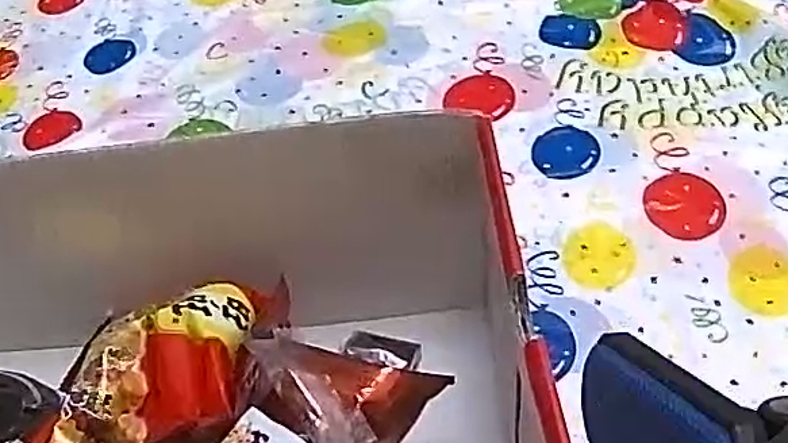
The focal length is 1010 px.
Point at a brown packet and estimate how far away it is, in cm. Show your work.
Location: (356, 405)
Endpoints: (273, 330), (406, 432)
Apparent size = sqrt((406 - 273)^2 + (432 - 330)^2) = 168 px
True size: about 6.2 cm
Depth = focal length * true size / apparent size = 1010 * 6.2 / 168 = 37.3 cm
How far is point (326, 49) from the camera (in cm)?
66.1
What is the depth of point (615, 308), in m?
0.43
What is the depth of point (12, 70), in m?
0.71
